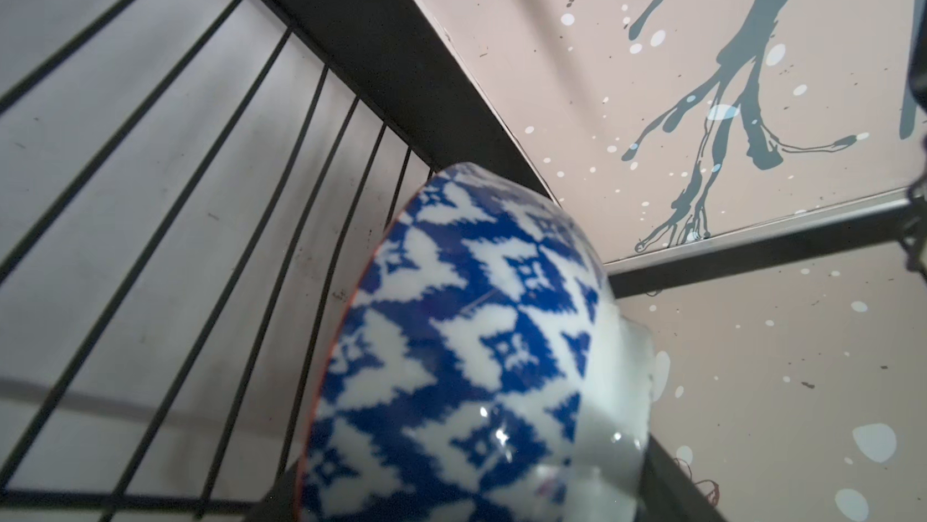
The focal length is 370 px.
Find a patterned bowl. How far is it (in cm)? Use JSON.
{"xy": [482, 424], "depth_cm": 6.3}
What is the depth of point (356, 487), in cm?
6.1
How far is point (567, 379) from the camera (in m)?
0.070
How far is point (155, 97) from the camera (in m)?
0.110
